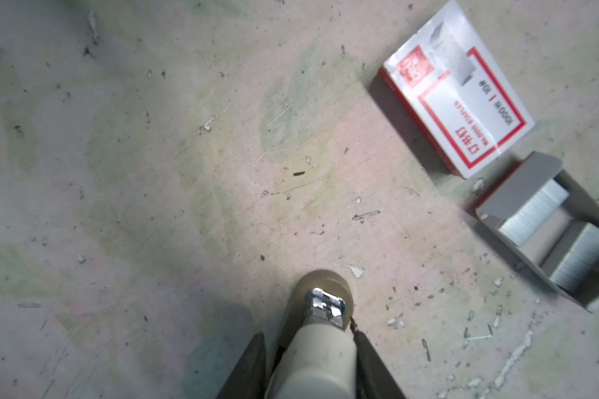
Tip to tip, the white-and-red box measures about 5.2 cm.
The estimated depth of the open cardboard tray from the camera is 9.7 cm.
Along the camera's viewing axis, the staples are 10.0 cm out.
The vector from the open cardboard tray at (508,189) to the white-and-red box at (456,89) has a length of 4.4 cm.
